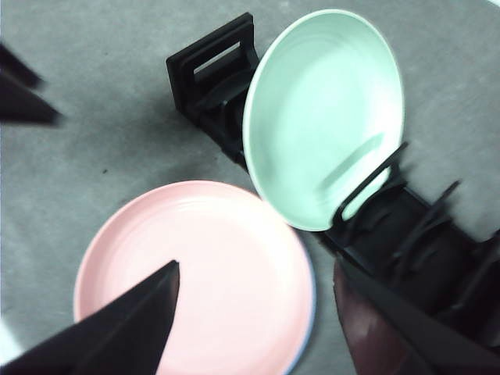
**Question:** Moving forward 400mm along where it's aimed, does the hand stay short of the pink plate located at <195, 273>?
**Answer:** No.

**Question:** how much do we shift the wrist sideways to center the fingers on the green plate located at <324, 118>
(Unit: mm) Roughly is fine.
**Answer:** 68mm to the right.

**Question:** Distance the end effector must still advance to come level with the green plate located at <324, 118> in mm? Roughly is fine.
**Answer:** 247mm.

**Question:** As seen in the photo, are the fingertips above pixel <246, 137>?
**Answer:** No.

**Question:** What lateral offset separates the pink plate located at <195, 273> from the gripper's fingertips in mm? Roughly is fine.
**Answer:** 59mm to the left.

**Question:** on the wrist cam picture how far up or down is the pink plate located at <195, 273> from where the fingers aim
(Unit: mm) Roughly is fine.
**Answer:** 129mm down.

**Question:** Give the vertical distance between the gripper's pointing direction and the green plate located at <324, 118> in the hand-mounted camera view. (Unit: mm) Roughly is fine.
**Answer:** 9mm up.

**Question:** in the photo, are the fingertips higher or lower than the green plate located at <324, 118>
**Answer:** Lower.

